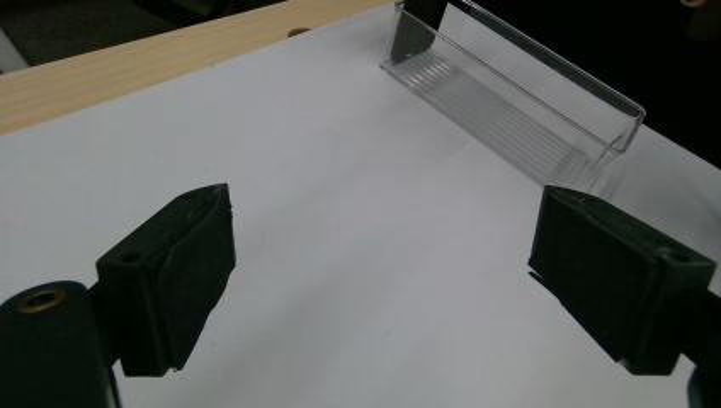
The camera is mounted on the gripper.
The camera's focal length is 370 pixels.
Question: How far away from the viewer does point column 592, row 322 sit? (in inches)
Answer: Around 3.3 inches

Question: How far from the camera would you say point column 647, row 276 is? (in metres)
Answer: Around 0.069 metres

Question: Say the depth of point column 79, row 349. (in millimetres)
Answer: Around 49 millimetres

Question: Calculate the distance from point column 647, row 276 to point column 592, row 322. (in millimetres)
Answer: Around 19 millimetres

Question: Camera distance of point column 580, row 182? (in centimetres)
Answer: Around 38.0 centimetres

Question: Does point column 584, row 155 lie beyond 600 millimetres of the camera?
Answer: No

